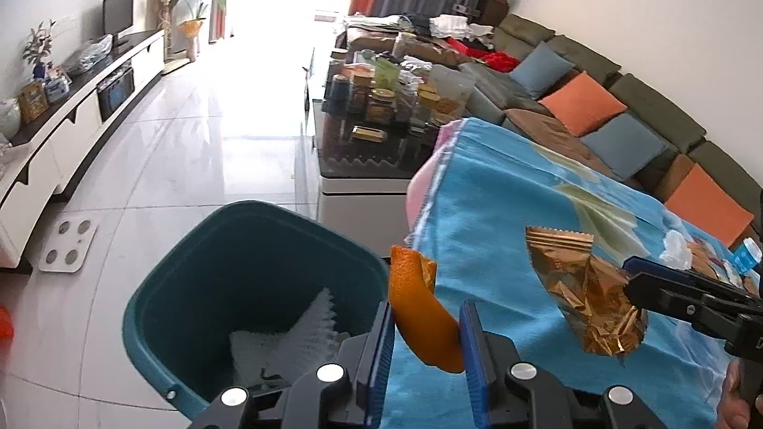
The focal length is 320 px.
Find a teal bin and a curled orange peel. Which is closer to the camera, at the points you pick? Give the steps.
Teal bin: pixel (158, 311), depth ≈ 19.3 cm
Curled orange peel: pixel (419, 311), depth ≈ 12.1 cm
Comparison: 12.1 < 19.3
Closer: curled orange peel
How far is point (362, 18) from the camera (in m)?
2.383
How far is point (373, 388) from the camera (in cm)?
8.2
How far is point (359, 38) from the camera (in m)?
1.934
